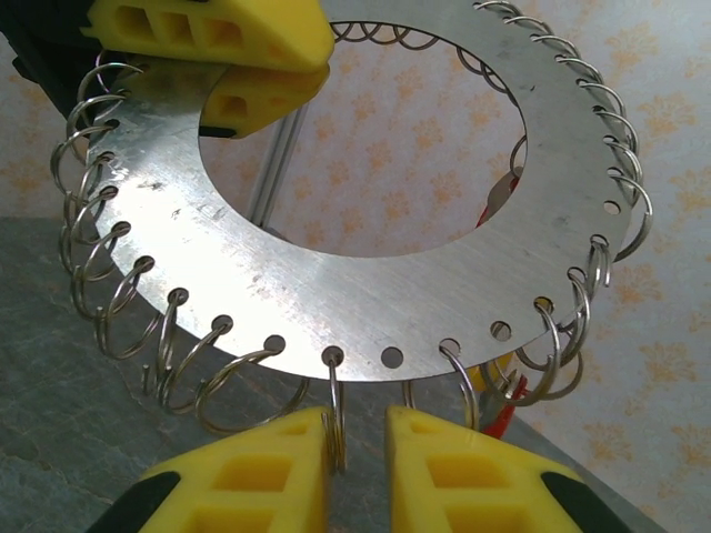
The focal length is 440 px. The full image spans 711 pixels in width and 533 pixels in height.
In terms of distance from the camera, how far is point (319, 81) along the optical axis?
0.439 feet

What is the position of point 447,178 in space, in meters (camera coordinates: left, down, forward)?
(-0.133, -0.130, 0.665)

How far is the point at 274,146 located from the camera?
2.792 feet

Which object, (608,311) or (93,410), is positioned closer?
(93,410)

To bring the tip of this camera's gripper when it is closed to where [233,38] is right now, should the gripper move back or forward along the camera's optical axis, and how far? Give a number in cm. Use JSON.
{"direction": "forward", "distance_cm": 2.4}

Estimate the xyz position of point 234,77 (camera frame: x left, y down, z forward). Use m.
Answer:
(0.037, -0.055, 0.129)

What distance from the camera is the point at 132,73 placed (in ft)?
0.396

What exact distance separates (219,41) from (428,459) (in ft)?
0.376

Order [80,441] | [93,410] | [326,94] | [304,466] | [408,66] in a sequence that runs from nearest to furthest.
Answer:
[304,466]
[80,441]
[93,410]
[408,66]
[326,94]

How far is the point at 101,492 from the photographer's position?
0.944ft

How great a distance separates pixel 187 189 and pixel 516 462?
3.44 inches

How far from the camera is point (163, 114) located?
11.3 centimetres

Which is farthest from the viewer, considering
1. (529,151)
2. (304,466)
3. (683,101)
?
(683,101)

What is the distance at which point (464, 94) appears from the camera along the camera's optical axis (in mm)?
646

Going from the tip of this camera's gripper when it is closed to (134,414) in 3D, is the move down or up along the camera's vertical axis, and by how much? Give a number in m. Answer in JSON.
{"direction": "down", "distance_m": 0.089}

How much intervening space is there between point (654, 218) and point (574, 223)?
501 millimetres

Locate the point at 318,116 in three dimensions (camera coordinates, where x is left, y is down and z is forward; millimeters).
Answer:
(80, -281, 829)

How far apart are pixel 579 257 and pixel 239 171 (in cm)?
81.5

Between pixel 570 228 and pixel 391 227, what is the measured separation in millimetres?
630

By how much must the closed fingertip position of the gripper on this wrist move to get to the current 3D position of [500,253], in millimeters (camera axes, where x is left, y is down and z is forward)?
(-31, -37, 2)

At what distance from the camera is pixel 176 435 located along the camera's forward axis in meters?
0.350

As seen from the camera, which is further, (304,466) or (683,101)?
(683,101)

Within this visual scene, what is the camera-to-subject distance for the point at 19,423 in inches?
12.14

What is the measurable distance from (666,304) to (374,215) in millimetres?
433

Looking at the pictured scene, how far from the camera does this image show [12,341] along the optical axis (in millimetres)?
371

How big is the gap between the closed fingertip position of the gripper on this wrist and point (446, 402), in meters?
0.488

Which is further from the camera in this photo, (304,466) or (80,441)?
(80,441)
